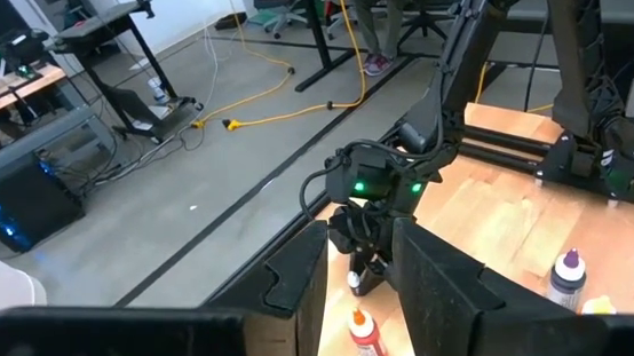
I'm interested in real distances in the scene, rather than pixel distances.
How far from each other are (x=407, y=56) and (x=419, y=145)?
292.6cm

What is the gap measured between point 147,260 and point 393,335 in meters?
1.99

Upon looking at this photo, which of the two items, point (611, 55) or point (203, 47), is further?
point (203, 47)

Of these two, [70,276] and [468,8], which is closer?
[468,8]

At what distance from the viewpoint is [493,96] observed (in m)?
2.30

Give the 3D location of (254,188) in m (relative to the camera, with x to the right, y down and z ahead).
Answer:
(-0.398, 0.066, 2.378)

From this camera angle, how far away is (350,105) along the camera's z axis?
2795 mm

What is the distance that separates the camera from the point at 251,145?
278.4cm

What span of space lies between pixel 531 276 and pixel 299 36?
431.7 cm

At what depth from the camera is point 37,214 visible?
2.54m

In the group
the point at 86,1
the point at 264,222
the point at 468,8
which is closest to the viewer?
the point at 468,8

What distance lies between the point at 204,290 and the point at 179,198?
892mm

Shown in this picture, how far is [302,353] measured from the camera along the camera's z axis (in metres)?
0.07

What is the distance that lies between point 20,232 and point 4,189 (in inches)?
13.13

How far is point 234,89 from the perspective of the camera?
3710mm

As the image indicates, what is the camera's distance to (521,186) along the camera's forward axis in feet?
2.08

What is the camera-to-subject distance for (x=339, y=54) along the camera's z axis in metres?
3.48

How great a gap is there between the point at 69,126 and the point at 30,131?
248 mm

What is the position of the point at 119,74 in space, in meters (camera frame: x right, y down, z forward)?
(-2.413, -1.259, 4.529)

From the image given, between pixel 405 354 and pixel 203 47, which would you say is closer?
pixel 405 354

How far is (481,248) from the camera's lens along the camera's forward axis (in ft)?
1.86

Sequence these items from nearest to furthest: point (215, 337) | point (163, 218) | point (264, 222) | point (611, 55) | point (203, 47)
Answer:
point (215, 337) < point (611, 55) < point (264, 222) < point (163, 218) < point (203, 47)

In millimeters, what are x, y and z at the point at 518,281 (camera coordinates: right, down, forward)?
(282, 144, 510)
